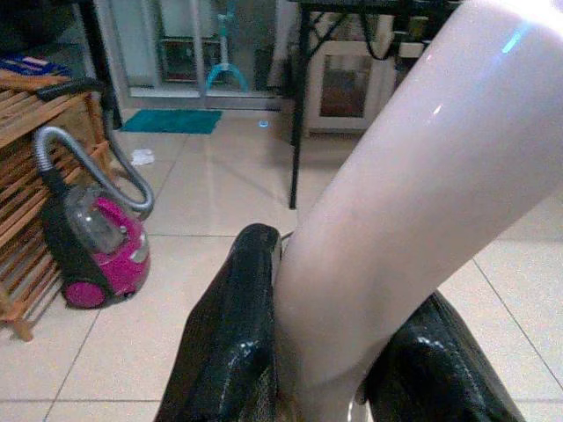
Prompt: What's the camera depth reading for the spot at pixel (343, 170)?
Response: 6.4 centimetres

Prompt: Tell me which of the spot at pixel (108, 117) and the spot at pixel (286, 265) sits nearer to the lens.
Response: the spot at pixel (286, 265)

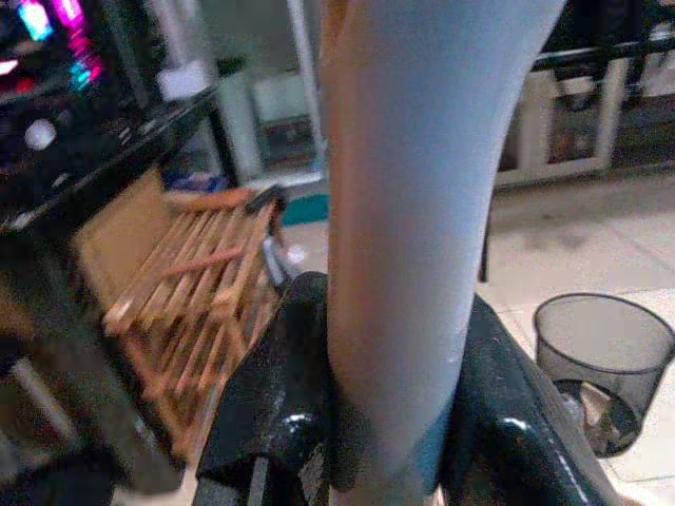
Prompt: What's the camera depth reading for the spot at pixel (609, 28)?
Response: 96.6 centimetres

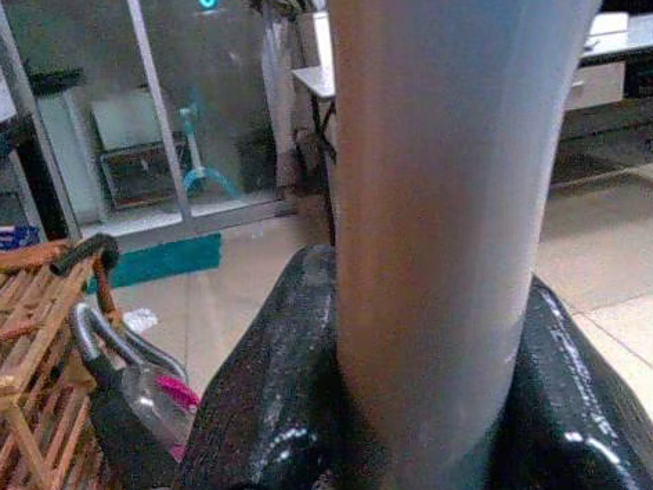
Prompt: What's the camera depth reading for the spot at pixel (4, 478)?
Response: 91.6 centimetres

